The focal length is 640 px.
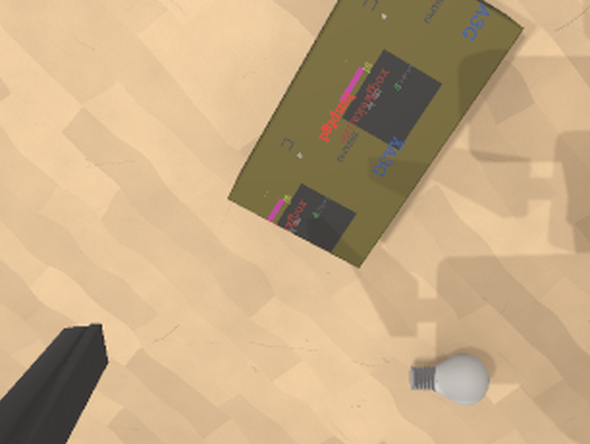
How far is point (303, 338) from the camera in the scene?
335 millimetres

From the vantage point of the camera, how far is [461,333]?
12.71 inches

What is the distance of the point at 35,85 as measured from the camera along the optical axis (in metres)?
0.287

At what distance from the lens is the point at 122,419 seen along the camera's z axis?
1.220 ft

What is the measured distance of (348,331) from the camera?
32.9 centimetres

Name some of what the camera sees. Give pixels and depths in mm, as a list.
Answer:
- bulb (454, 379): 311 mm
- box (373, 103): 239 mm
